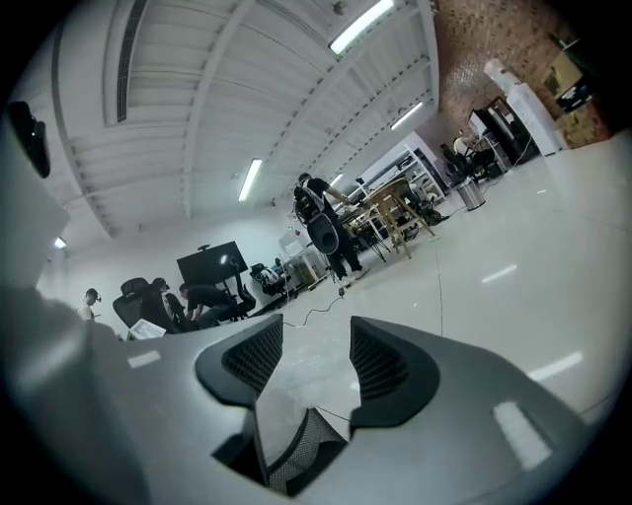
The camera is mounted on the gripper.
### Range to the surface at (x=292, y=159)?
3.36 meters

### Along the viewing direction, how far away is the surface at (x=318, y=174)?
4.53 meters

### The surface at (x=318, y=174) to the surface at (x=331, y=166), how far?
0.49 meters

